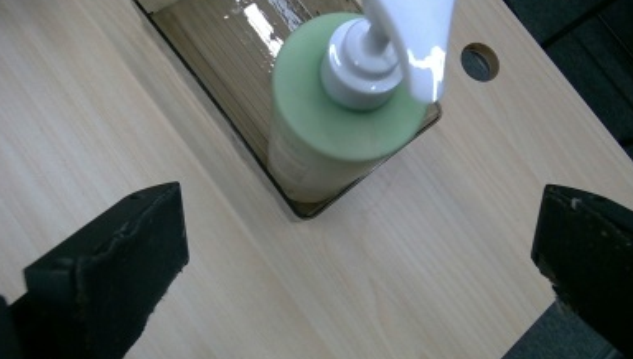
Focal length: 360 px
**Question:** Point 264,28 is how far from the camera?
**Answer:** 0.370 metres.

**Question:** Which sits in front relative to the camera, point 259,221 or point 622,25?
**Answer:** Point 259,221.

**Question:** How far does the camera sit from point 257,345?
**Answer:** 0.320 metres.

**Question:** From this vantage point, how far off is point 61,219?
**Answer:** 0.314 metres.

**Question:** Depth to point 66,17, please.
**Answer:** 0.344 metres.

